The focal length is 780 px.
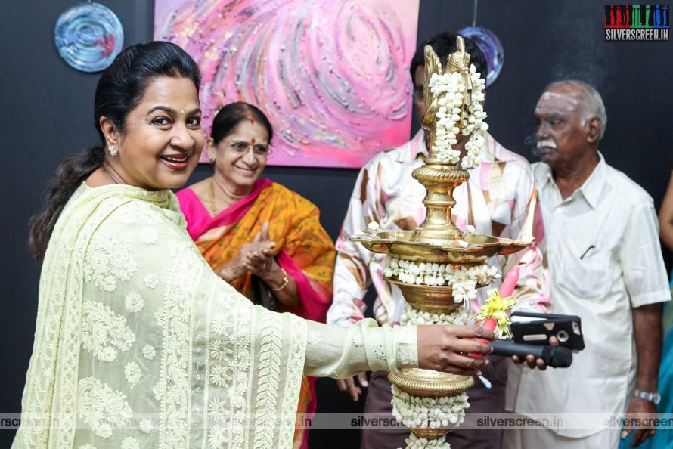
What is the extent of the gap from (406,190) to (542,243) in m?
0.52

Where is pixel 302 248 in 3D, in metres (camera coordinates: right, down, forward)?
(-0.15, 0.11, 3.46)

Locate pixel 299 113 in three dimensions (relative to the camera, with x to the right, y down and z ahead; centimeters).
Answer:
(-19, -55, 387)

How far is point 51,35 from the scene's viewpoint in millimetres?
3795

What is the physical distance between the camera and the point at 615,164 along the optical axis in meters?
4.08

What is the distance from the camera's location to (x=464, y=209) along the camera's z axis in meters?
2.72

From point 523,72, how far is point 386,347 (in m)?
2.70

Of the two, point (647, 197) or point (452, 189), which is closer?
point (452, 189)

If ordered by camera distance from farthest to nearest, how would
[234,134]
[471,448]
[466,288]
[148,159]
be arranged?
1. [234,134]
2. [471,448]
3. [148,159]
4. [466,288]

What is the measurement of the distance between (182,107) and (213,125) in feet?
4.77

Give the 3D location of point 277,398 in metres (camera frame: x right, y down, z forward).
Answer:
(-0.14, 0.41, 1.83)

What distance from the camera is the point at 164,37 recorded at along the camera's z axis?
3771 millimetres

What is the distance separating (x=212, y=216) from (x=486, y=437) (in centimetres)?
147

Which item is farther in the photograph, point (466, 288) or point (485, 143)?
point (485, 143)

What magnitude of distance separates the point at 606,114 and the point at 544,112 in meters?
0.46

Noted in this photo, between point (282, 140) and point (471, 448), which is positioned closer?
point (471, 448)

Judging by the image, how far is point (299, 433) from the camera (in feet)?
11.0

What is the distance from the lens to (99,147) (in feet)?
6.98

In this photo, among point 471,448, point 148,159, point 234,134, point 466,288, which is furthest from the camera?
point 234,134

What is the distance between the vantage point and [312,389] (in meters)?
3.49

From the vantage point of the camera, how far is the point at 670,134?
4.07m

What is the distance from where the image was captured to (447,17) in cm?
393

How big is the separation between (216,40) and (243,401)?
2396 mm
